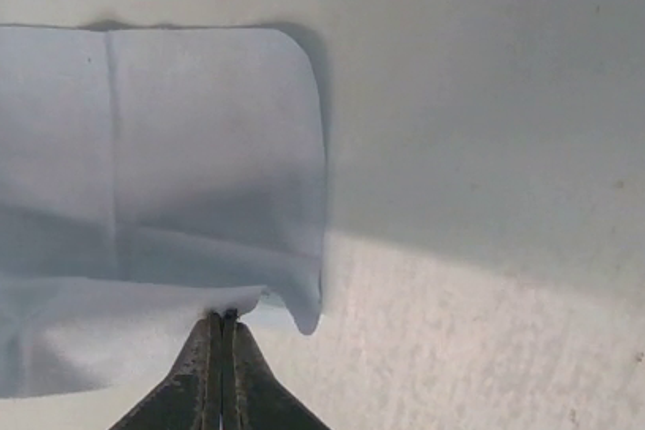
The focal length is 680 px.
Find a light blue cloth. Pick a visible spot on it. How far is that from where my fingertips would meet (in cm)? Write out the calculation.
Where the fingertips would meet: pixel (221, 335), depth ≈ 14.9 cm
Light blue cloth: pixel (127, 143), depth ≈ 18.7 cm
Forward = object depth − fingertip depth = 18.7 − 14.9 = 3.8 cm
Right of the fingertips ≈ -2.6 cm
Down from the fingertips ≈ -4.8 cm
Straight-line distance = √(forward² + right² + down²) = √(3.8² + (-2.6)² + (-4.8)²) = 6.7 cm
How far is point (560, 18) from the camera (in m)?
0.135
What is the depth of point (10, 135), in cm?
20.2
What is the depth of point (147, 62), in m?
0.175
